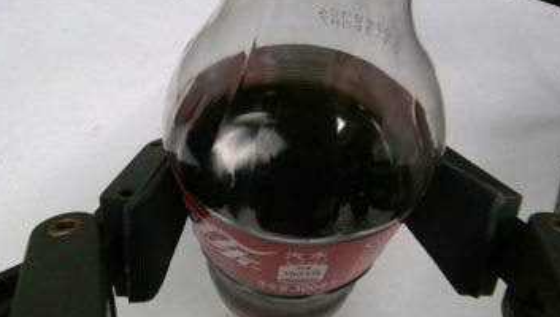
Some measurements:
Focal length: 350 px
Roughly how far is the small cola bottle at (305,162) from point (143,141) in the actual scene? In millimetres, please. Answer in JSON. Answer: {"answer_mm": 192}
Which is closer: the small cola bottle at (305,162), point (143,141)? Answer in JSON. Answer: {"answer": "small cola bottle at (305,162)"}
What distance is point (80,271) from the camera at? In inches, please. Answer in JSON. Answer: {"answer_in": 2.2}
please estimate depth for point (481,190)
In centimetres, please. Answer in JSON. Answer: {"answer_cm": 7.8}
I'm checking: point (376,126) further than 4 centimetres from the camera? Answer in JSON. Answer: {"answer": true}
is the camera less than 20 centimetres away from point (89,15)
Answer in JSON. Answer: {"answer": false}
